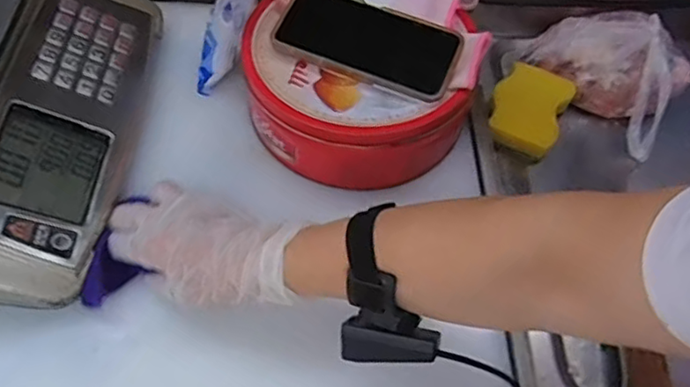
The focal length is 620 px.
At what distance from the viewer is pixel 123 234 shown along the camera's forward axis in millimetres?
526

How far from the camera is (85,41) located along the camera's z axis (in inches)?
23.54

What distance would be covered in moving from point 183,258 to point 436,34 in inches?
11.75

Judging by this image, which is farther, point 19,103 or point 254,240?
point 19,103

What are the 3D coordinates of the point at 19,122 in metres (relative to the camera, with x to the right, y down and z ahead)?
(-0.281, -0.062, 0.536)

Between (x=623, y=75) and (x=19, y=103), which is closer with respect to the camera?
(x=19, y=103)

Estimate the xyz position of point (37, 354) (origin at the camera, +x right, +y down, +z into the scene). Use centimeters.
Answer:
(-25.6, 13.3, 53.2)

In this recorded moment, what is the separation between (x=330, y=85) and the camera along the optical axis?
56.1 centimetres

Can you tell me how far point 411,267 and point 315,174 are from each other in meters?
0.219

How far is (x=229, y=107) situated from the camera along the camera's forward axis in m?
0.640

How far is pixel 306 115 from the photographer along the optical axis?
0.536 m

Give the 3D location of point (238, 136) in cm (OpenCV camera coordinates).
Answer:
(-10.8, -5.8, 62.6)

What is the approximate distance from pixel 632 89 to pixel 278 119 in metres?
0.384

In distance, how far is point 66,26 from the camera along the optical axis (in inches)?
23.34

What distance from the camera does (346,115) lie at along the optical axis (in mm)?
541

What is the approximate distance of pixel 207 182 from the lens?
23.93 inches

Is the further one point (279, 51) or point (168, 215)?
point (279, 51)

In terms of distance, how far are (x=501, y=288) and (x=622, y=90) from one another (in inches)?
15.08

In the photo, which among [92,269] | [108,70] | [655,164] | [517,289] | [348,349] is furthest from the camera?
[655,164]

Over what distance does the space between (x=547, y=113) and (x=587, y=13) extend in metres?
0.156

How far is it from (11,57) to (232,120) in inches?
8.05

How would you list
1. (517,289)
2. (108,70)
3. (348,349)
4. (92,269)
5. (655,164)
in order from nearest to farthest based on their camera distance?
(517,289)
(348,349)
(92,269)
(108,70)
(655,164)

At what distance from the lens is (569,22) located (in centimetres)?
66.3
